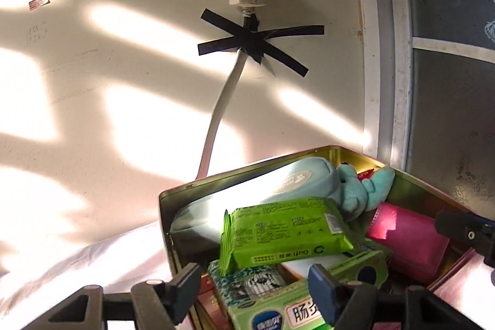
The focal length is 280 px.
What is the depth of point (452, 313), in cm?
6.8
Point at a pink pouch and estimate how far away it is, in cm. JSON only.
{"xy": [409, 232], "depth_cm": 27.4}
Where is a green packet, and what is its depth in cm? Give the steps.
Position in the image: (303, 227)
Endpoints: (221, 243), (343, 220)
Span in the image = √((343 − 221)² + (243 − 220)²) = 124 px
Real span ≈ 11.9 cm
Depth = focal length × real span / span in the image = 280 × 11.9 / 124 = 26.9 cm
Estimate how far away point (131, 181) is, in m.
0.409
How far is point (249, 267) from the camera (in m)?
0.257
